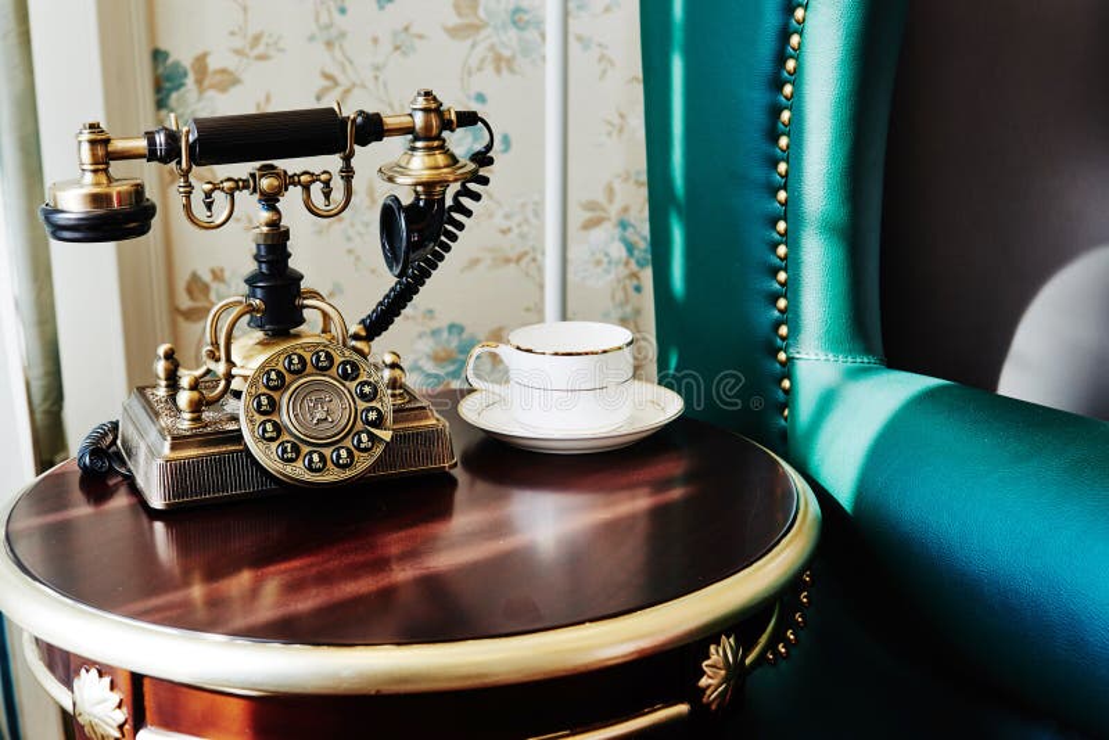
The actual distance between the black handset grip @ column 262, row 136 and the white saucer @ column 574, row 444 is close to 31.0 cm.
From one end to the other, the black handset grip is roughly 14.7 cm.
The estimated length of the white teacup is 11.6 cm.
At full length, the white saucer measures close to 15.8 cm.
